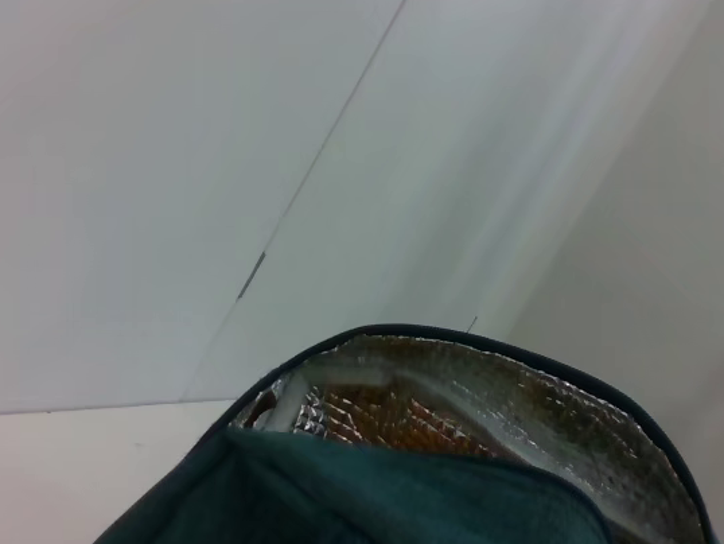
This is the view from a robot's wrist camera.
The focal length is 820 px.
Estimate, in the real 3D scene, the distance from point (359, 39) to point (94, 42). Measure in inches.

Looks like 9.9 in.

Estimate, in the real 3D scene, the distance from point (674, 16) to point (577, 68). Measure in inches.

Looks like 17.7 in.

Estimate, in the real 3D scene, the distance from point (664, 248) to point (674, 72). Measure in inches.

Looks like 14.4 in.

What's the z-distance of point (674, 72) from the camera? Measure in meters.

The depth is 1.726 m.

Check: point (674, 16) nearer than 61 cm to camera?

No.

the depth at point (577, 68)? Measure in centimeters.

112.3 cm.

